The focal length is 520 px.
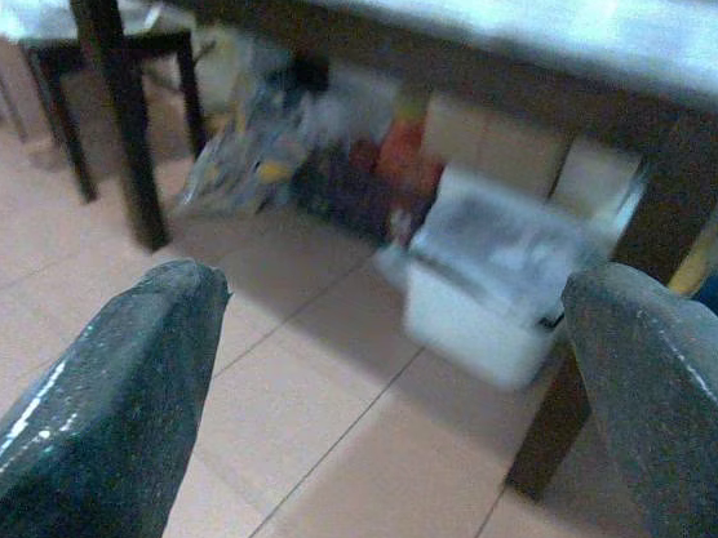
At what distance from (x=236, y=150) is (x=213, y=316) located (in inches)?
48.25

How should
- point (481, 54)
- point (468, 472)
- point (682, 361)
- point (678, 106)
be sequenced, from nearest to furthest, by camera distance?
point (682, 361)
point (678, 106)
point (481, 54)
point (468, 472)

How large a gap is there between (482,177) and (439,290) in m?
0.272

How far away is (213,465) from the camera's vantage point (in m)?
0.882

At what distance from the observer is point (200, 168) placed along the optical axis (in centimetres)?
137.7

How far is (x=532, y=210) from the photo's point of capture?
100.8cm

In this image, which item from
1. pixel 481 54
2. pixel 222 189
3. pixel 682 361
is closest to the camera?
pixel 682 361

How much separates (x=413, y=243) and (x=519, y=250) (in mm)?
192

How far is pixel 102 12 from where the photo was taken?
921 mm

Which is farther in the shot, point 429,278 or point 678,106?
point 429,278

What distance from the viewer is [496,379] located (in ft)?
3.349

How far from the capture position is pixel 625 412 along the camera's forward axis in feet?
0.266

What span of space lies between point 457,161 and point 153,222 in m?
0.709

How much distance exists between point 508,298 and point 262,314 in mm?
529

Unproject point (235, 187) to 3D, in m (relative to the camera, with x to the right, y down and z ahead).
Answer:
(-0.314, -0.208, 1.344)

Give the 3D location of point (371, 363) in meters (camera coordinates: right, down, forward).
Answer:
(0.025, 0.189, 1.054)

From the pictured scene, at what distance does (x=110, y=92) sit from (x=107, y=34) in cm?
10.4

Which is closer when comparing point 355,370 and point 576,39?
point 576,39

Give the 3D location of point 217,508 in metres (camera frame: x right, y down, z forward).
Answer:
(-0.224, 0.381, 0.832)

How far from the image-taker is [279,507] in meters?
0.838

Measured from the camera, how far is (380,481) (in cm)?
87.2

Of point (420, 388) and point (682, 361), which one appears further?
point (420, 388)

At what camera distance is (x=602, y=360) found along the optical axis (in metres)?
0.089
